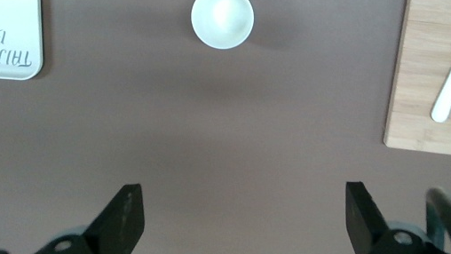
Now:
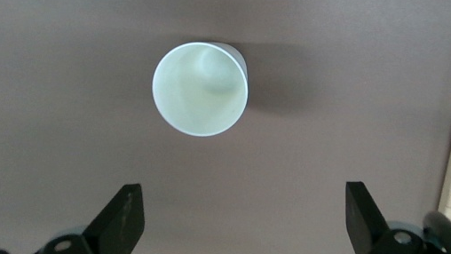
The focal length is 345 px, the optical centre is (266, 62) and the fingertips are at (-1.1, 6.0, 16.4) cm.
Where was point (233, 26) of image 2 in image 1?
out of view
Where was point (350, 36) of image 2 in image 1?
out of view
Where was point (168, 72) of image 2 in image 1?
[200, 7]
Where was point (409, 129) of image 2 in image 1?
[365, 55]
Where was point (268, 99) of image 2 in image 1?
[265, 36]
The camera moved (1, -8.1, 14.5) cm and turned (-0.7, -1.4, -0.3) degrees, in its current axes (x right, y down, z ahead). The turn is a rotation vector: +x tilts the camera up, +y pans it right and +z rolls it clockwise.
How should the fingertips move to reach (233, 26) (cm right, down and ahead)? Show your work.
In image 1: out of view, so can't triangulate
Depth by eye ≈ 34.1 cm
Right of the camera = (x − centre x) × depth / focal length = (233 − 266) × 34.1 / 345 = -3.3 cm
Down from the camera = (y − centre y) × depth / focal length = (26 − 62) × 34.1 / 345 = -3.6 cm
Offset = (right, down, depth) − fingertips = (-3.3, -3.6, 34.1) − (-1.1, 6.0, 16.4) = (-2.2, -9.6, 17.7) cm
Between the fingers? no
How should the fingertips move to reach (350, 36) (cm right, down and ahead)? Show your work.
In image 1: out of view, so can't triangulate
Depth by eye ≈ 33.5 cm
Right of the camera = (x − centre x) × depth / focal length = (350 − 266) × 33.5 / 345 = 8.2 cm
Down from the camera = (y − centre y) × depth / focal length = (36 − 62) × 33.5 / 345 = -2.5 cm
Offset = (right, down, depth) − fingertips = (8.2, -2.5, 33.5) − (-1.1, 6.0, 16.4) = (9.3, -8.5, 17.1) cm
Between the fingers? no
